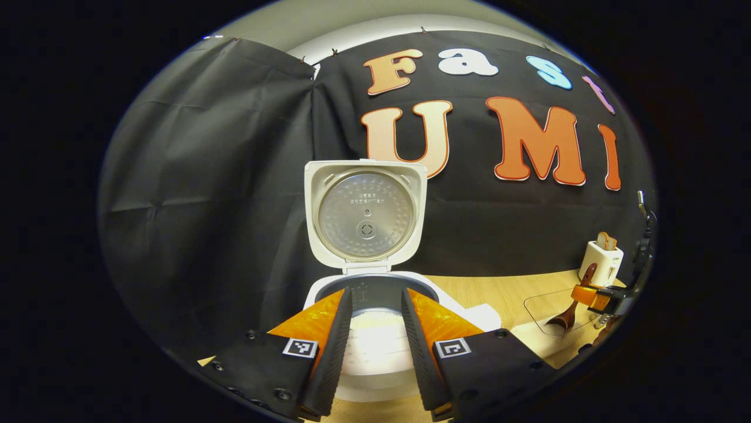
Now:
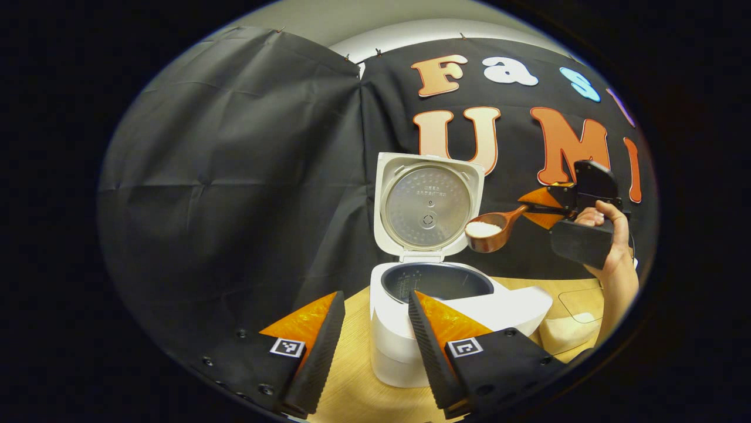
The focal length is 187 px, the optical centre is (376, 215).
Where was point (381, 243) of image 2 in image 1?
[319, 257]
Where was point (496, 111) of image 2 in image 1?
[448, 105]
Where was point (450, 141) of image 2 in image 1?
[399, 139]
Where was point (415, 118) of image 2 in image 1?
[363, 118]
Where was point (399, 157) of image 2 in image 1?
[328, 165]
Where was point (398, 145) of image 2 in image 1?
[347, 148]
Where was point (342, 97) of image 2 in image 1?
[292, 101]
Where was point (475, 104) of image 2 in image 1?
[426, 99]
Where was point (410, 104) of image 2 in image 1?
[359, 103]
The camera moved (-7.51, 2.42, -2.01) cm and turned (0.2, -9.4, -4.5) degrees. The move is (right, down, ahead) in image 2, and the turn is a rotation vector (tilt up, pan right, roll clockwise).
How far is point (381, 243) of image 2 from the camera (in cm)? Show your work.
In image 1: (319, 257)
Lens distortion: too large to triangulate
Depth ≈ 41.6 cm
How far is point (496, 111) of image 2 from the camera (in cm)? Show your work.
In image 1: (448, 105)
Lens distortion: too large to triangulate
Depth ≈ 45.8 cm
